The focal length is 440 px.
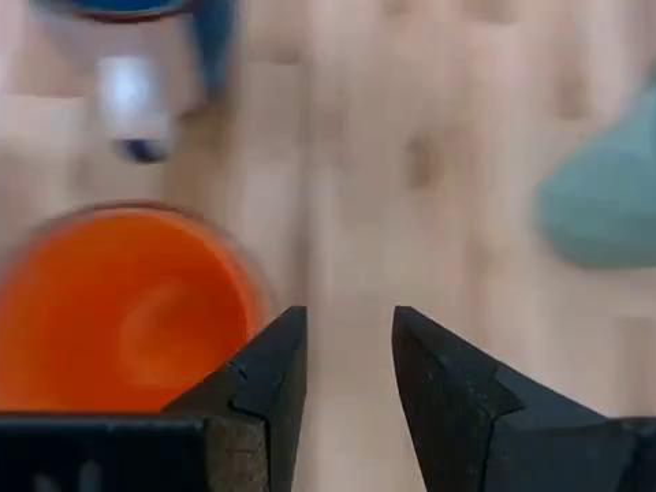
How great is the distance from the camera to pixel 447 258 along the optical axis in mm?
258

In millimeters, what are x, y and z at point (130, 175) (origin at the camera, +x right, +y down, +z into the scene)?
(-106, -38, 234)

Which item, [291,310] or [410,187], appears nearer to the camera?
[291,310]

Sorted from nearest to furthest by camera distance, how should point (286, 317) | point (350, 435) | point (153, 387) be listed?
point (286, 317) → point (153, 387) → point (350, 435)

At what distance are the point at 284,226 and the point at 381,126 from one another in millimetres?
85

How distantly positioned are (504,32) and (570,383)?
0.225 meters

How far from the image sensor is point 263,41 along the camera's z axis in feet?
0.859

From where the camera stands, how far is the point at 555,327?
263mm

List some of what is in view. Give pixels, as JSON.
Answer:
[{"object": "orange mug", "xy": [115, 312]}]

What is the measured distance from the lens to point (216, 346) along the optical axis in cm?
21.6

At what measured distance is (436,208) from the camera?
0.861 ft

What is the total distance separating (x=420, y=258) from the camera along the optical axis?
0.838 feet

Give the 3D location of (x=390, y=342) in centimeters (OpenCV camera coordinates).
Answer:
(3.4, 5.3, 24.3)

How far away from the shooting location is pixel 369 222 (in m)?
0.254

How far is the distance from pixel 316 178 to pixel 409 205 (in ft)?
0.185

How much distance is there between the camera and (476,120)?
10.94 inches

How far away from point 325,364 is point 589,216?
0.155 metres

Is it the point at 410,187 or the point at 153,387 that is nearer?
the point at 153,387
